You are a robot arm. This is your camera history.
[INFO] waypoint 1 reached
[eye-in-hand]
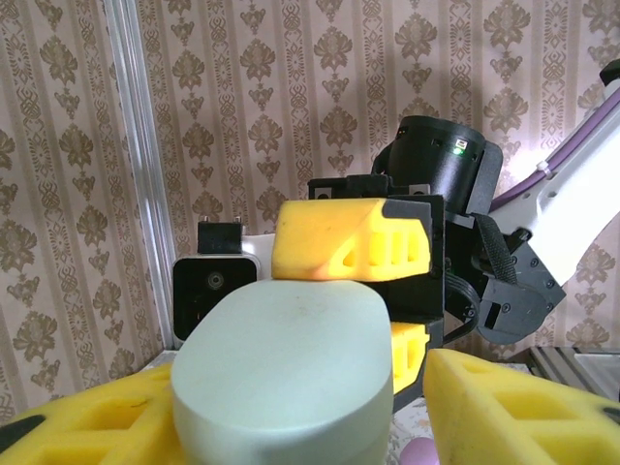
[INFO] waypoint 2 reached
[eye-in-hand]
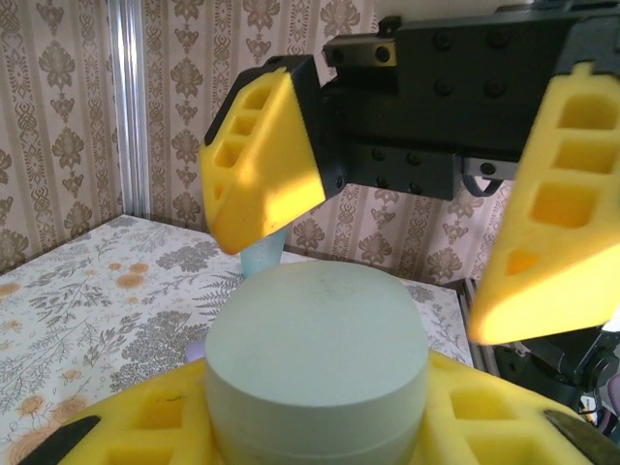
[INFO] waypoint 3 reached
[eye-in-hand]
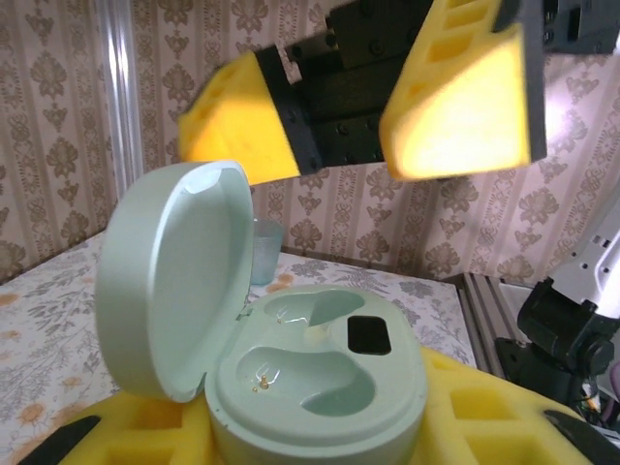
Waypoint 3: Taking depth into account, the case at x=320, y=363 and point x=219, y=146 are 98 mm apart.
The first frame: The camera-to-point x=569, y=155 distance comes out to 271 mm.
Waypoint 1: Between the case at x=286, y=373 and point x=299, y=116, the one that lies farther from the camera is point x=299, y=116.
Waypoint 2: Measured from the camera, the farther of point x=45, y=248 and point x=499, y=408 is point x=45, y=248.
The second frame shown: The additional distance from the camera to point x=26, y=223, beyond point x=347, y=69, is 452 mm.
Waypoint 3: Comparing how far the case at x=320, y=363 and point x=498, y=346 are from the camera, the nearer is the case at x=320, y=363.
